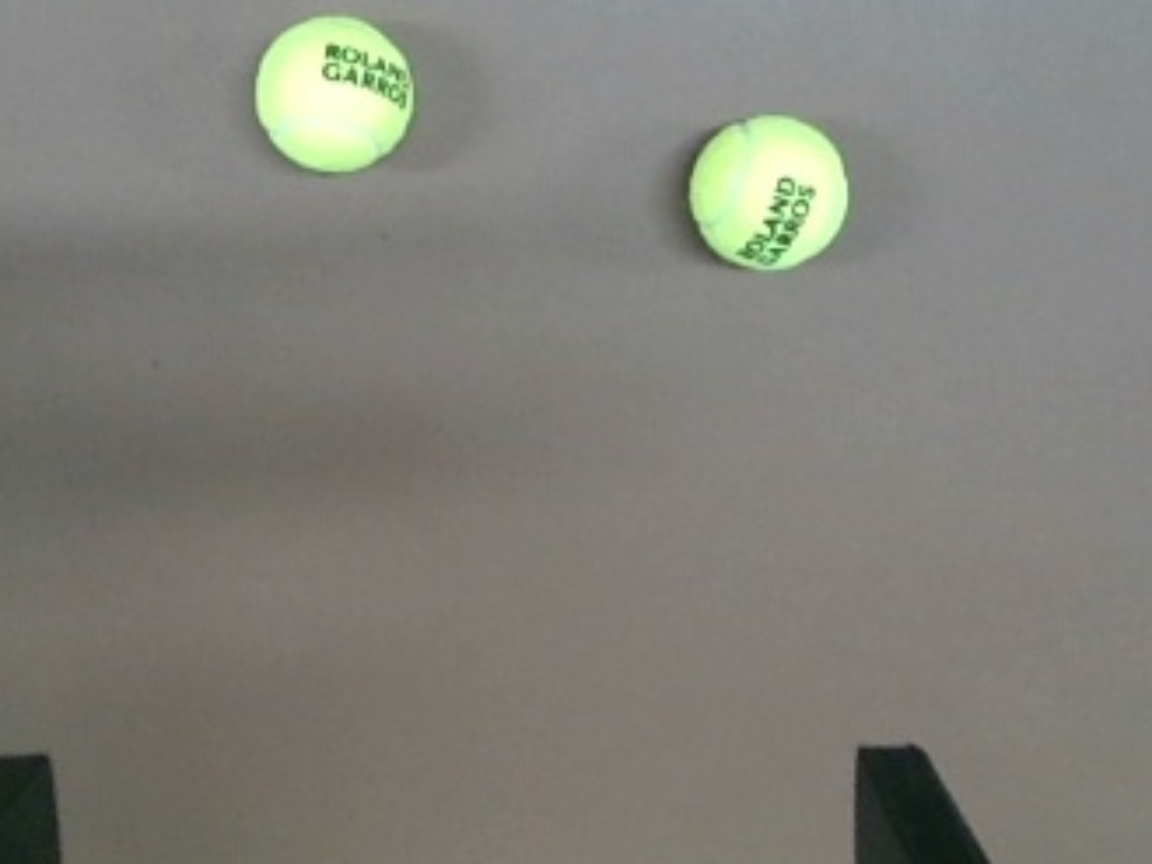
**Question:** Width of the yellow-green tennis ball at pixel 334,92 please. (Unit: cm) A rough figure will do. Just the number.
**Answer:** 7

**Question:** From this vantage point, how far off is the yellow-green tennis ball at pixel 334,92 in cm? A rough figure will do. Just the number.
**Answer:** 57

